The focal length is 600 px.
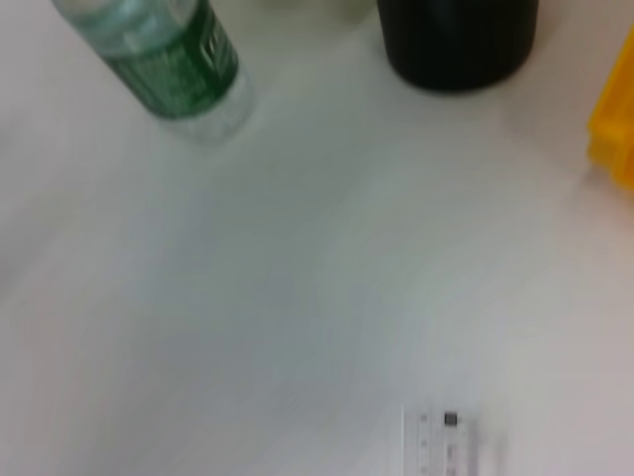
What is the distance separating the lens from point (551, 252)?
0.923ft

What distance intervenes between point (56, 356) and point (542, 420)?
0.242 meters

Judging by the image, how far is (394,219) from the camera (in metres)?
0.307

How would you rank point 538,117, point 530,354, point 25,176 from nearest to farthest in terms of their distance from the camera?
point 530,354
point 538,117
point 25,176

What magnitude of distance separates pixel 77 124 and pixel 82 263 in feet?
0.325

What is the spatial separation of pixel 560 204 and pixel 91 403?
251 mm

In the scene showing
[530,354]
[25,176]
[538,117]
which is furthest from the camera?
[25,176]

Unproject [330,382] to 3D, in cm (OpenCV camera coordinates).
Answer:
(0.3, 6.7, 28.0)

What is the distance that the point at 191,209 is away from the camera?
337 mm

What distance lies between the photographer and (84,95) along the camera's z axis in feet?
1.288

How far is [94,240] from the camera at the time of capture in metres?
0.344

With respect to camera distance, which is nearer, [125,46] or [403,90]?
[125,46]

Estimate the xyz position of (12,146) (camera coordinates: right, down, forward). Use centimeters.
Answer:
(-20.0, -6.0, 38.9)

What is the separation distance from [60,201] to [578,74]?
30.0cm

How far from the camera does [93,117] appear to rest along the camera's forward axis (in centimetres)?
38.3

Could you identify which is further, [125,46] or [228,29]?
[228,29]

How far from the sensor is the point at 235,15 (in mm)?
391

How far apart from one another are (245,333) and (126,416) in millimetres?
70

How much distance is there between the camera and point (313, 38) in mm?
369

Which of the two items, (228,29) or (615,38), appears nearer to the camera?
(615,38)

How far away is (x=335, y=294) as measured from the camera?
0.976 feet

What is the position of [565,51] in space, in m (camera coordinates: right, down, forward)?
(0.129, -0.101, 0.324)

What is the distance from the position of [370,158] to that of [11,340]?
22.0cm
